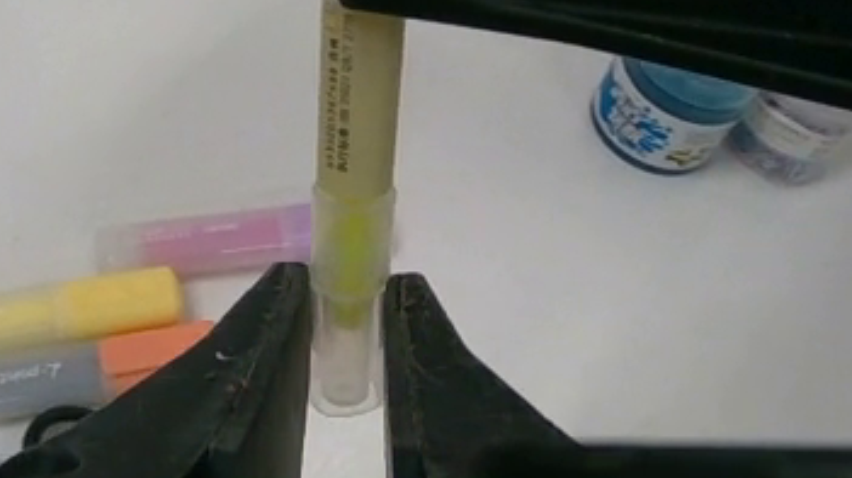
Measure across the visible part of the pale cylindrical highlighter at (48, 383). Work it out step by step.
Actual span ≈ 2.1 cm
Opposite edges: (43, 348), (52, 406)
Span in the image = sqrt((52 - 43)^2 + (406 - 348)^2) = 59 px
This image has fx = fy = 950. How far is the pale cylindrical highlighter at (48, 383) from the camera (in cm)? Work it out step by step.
Distance = focal length * actual span / span in the image = 950 * 2.1 / 59 = 33.8 cm
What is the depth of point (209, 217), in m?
0.382
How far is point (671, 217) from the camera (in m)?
0.444
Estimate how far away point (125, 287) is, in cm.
35.2
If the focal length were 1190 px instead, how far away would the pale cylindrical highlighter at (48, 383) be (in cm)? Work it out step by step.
Distance = focal length * actual span / span in the image = 1190 * 2.1 / 59 = 42.4 cm
